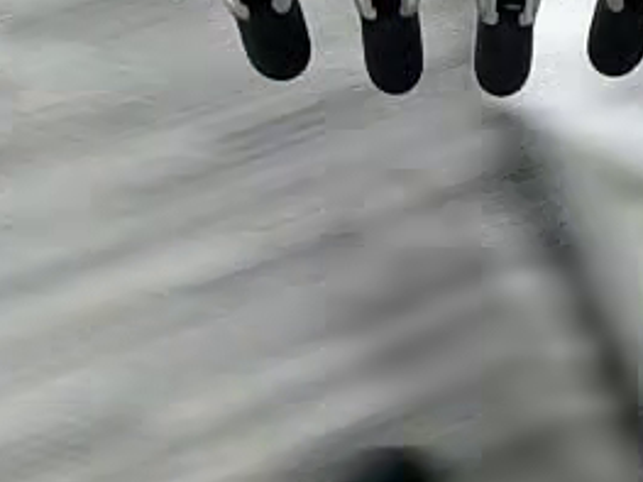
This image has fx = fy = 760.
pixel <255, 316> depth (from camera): 63.2cm.
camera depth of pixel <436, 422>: 58.7cm.
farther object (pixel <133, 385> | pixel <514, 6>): Pixel <133, 385>.
